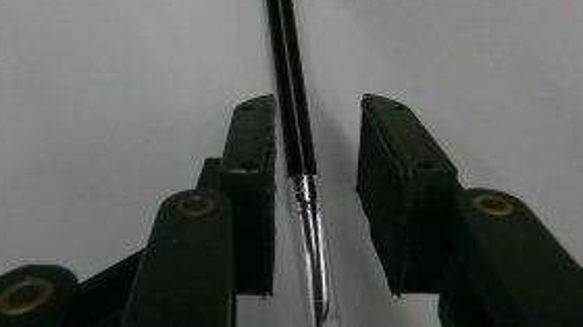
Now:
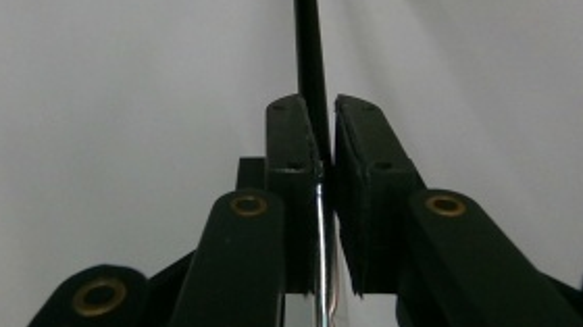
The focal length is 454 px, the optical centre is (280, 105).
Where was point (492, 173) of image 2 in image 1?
hidden
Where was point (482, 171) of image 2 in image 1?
hidden
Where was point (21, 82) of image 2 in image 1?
out of view
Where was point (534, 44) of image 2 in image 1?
[493, 31]
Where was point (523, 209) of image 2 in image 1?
hidden
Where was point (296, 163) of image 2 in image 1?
on the gripper
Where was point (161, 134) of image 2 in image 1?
out of view
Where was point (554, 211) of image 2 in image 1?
hidden
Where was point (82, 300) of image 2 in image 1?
on the gripper
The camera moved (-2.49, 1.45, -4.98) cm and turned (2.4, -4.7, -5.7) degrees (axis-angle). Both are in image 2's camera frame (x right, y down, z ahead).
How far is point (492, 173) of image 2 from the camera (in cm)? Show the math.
Same point in image 1: hidden, so can't triangulate
Depth ≈ 16.0 cm
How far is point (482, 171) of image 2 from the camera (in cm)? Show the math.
Same point in image 1: hidden, so can't triangulate
Depth ≈ 16.1 cm
